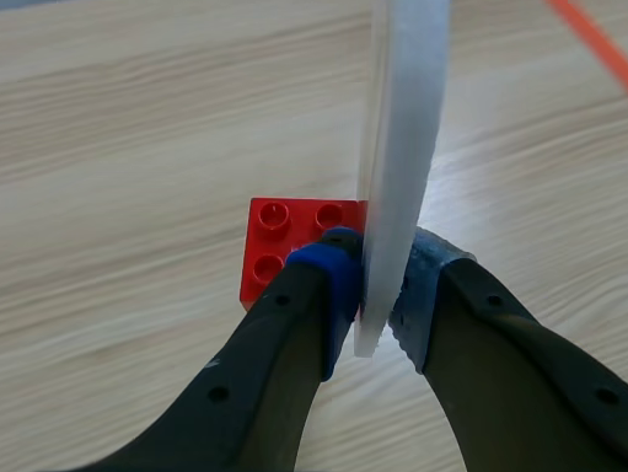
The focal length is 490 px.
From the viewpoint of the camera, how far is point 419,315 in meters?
0.11

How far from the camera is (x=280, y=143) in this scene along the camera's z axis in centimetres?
27.9

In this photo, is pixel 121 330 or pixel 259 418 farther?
pixel 121 330

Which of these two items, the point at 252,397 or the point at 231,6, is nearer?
the point at 252,397

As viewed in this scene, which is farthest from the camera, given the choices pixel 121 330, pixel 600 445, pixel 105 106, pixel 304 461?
pixel 105 106

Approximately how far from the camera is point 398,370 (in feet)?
0.71

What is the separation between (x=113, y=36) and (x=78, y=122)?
0.246 feet

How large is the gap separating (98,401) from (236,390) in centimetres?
17.0

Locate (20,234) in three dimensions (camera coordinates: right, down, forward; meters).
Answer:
(-0.150, -0.001, 0.253)

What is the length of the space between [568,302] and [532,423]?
7.06 inches

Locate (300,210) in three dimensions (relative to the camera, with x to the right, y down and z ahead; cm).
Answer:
(-0.4, -0.8, 15.1)

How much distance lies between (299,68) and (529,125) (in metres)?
0.15

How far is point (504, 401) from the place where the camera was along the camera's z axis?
0.08 metres

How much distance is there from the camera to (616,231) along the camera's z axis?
248 mm

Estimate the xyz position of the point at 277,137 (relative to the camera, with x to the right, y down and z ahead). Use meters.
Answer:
(-0.021, -0.057, 0.281)

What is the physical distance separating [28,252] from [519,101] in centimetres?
29.0

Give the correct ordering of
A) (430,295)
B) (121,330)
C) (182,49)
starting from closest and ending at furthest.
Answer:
(430,295) → (121,330) → (182,49)

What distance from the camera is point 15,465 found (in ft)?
0.66

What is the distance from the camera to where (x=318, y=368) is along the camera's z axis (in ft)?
0.36

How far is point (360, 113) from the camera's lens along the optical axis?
11.40 inches

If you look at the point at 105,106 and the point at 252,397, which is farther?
the point at 105,106

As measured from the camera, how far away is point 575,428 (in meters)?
0.06

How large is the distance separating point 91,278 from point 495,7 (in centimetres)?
31.9
